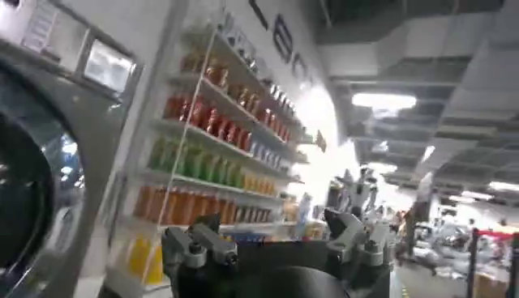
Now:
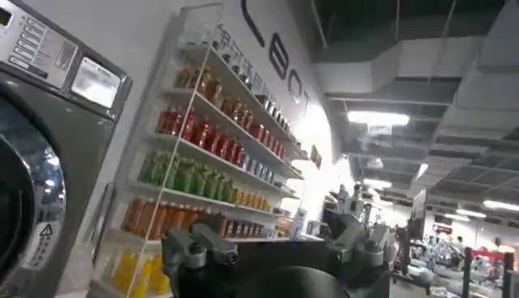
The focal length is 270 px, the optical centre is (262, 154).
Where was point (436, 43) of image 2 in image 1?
[446, 21]
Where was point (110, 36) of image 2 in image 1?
[113, 21]
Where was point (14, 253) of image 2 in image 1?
[38, 237]
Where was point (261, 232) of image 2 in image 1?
[268, 217]
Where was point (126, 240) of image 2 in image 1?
[139, 226]
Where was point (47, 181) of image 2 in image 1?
[63, 168]
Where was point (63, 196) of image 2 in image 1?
[81, 183]
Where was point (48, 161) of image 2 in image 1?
[65, 148]
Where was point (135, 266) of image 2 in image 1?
[149, 252]
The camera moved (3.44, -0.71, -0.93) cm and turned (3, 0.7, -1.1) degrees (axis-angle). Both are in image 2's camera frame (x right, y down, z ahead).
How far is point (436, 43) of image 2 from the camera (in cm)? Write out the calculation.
In image 1: (446, 21)
Lens distortion: small
Without the rotation = (446, 21) rotated by (-3, -0.7, 1.1) degrees = (439, 43)
Shift in x = 439 - 436 = 3 px, too small to triangulate
Estimated depth ≈ 380.3 cm
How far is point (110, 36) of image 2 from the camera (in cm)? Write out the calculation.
In image 1: (113, 21)
Lens distortion: small
Without the rotation = (113, 21) rotated by (-3, -0.7, 1.1) degrees = (115, 35)
Shift in x = 115 - 110 = 5 px, too small to triangulate
Estimated depth ≈ 152.5 cm
